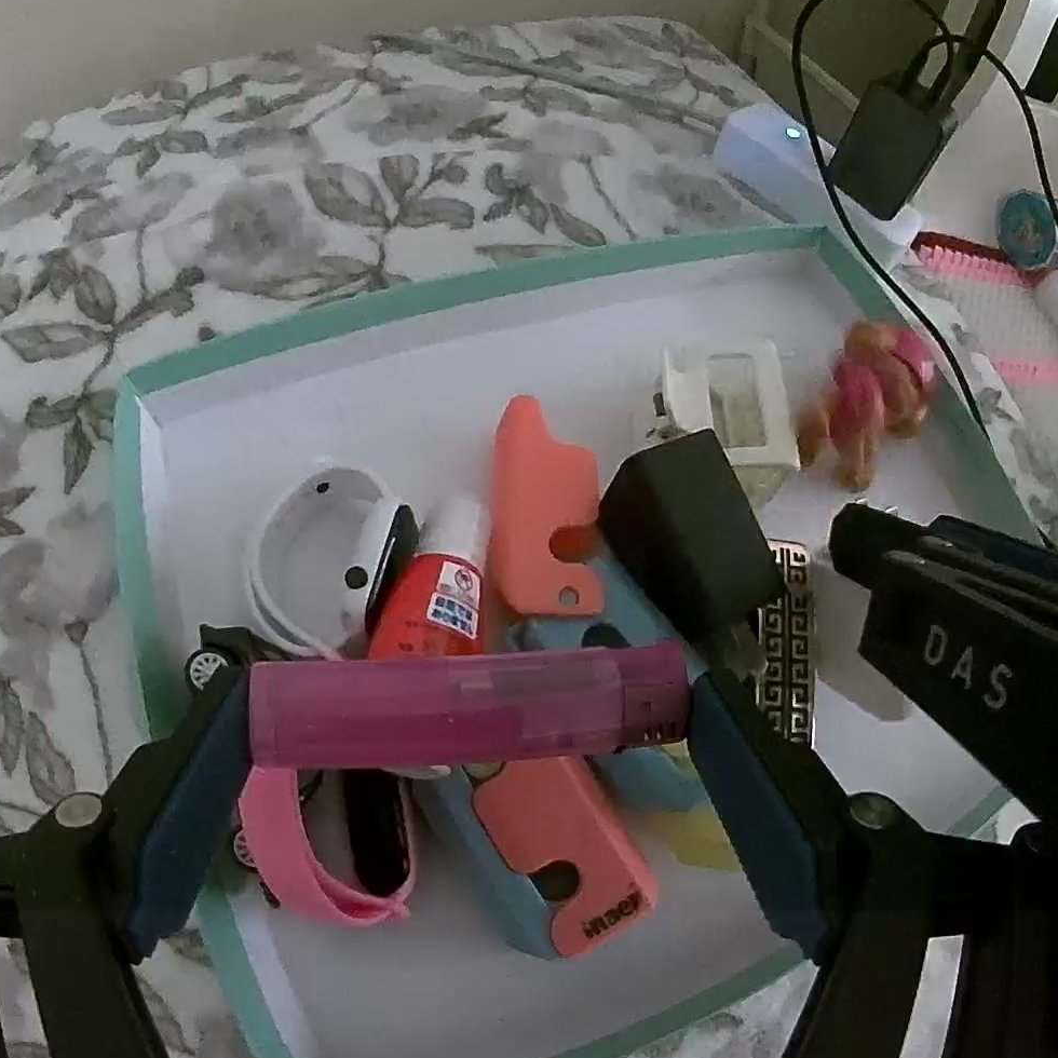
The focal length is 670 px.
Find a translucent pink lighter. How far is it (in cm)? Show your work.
Location: (480, 708)
Endpoints: (466, 656), (472, 762)
Size in pixels = sqrt((472 - 466)^2 + (762 - 656)^2) = 106 px
Real size: about 1.9 cm
Distance = focal length * real size / size in pixels = 670 * 1.9 / 106 = 12.0 cm
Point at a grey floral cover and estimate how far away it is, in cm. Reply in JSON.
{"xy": [138, 227], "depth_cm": 26.9}
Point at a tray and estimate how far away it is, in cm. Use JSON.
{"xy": [415, 1020], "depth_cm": 14.0}
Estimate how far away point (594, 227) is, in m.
0.28
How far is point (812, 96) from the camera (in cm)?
39.7
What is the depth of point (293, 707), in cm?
10.6
